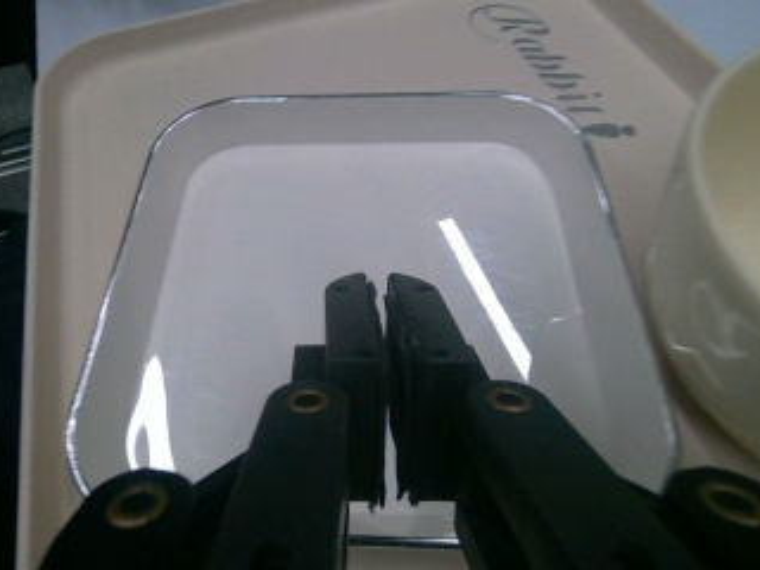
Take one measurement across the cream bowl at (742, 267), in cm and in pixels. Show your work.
Real size ≈ 9.1 cm
Opposite edges: (742, 62), (742, 442)
Size in pixels = 442 - 62 = 380 px
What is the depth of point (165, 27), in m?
0.24
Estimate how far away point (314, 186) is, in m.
0.20
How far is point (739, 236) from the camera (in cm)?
17.2
